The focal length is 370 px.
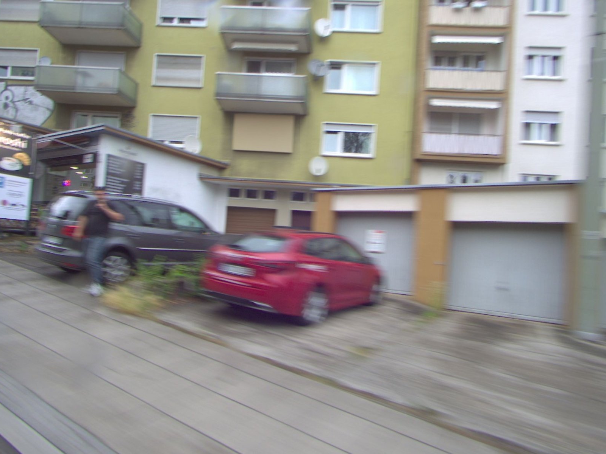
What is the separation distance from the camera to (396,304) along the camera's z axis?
8.19 metres

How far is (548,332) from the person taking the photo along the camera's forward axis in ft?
22.8

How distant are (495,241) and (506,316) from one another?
1.70 metres

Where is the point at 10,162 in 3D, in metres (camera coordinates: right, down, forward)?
(-7.71, -1.64, 9.99)

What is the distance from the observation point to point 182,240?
8097 mm

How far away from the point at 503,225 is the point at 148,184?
11.9 meters

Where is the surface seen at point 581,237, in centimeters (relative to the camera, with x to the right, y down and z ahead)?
(533, 19, 709)

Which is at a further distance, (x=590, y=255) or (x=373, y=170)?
(x=373, y=170)

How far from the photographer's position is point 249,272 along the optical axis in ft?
17.2

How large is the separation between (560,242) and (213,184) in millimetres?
13321

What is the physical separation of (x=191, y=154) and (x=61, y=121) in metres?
7.54

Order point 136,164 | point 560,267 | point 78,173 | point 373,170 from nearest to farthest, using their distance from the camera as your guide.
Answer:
point 560,267, point 136,164, point 373,170, point 78,173

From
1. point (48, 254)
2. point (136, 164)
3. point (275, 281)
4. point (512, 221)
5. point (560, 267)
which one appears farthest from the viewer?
point (136, 164)

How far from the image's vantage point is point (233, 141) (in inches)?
679

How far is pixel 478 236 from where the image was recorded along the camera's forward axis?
29.5 feet

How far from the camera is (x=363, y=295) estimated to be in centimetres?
739

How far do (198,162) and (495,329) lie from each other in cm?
1310

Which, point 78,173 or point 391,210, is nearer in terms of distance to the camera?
point 391,210

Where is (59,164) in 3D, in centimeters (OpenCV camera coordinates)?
(-930, -230, 1443)

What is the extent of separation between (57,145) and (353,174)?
11569 millimetres

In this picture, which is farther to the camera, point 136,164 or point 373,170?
point 373,170

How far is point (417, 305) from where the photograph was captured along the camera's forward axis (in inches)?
335

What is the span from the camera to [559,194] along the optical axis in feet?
26.2
